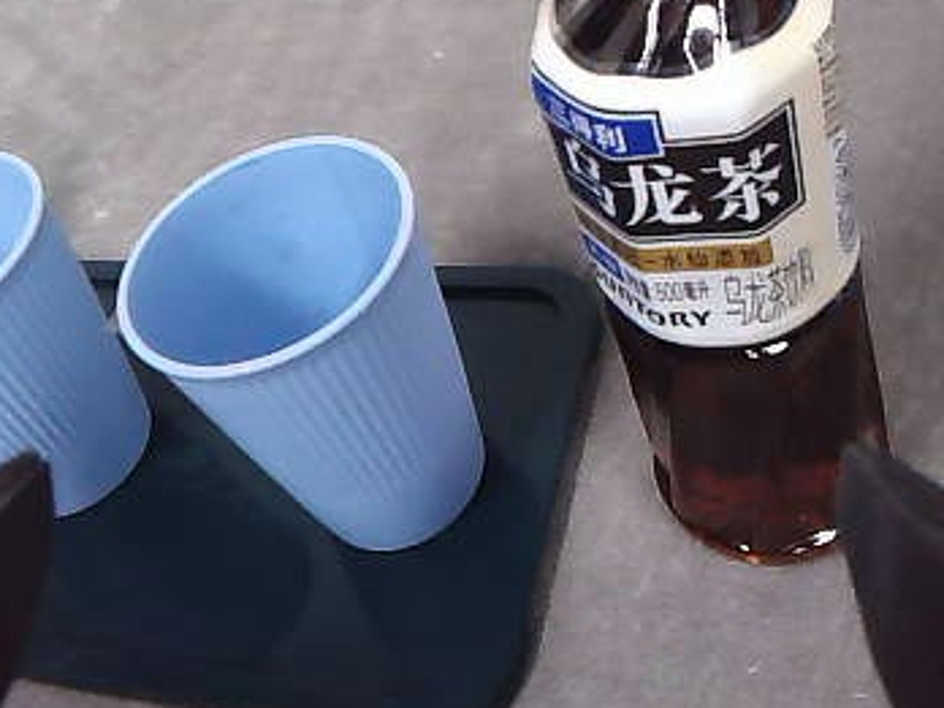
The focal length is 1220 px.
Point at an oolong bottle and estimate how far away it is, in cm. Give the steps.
Position in the image: (709, 183)
Edges: (567, 192), (847, 159)
Size in the image = √((847 - 567)² + (192 - 159)²) = 282 px
Real size ≈ 5.6 cm
Depth = focal length × real size / size in the image = 1220 × 5.6 / 282 = 24.2 cm
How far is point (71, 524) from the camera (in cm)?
40.9
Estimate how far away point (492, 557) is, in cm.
35.4
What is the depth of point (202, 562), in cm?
38.3
